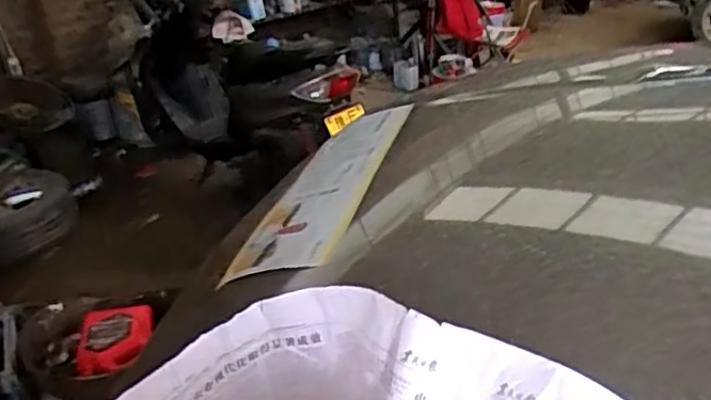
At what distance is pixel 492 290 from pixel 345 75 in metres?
1.880

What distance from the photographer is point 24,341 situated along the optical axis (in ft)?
6.820

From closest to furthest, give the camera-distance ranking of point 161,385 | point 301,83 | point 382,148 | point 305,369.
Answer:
point 161,385, point 305,369, point 382,148, point 301,83

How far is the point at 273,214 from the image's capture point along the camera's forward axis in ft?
3.349

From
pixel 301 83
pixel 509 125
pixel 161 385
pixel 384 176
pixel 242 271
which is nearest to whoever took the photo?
pixel 161 385

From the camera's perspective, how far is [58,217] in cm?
268.9

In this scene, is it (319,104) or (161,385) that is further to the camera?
(319,104)

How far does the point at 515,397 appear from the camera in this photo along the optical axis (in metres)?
0.457

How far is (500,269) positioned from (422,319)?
301 mm

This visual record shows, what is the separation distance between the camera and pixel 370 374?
49.2 cm

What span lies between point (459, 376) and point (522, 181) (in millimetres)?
1750

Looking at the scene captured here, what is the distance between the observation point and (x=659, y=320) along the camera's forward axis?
0.610 m

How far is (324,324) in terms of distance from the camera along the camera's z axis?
1.696 feet

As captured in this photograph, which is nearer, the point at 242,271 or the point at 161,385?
the point at 161,385

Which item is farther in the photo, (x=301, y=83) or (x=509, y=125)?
(x=301, y=83)

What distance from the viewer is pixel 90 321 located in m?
2.141

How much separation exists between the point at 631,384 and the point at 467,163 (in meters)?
1.464

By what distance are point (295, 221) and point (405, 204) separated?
842 millimetres

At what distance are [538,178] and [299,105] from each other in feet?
3.178

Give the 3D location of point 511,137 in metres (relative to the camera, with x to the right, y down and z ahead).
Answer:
(0.487, -0.196, 2.009)

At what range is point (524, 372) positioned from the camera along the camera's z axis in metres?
0.459

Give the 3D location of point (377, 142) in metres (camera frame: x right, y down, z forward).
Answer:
(0.040, -0.104, 1.175)

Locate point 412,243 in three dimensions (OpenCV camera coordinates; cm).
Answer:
(14.3, 10.9, 161.5)
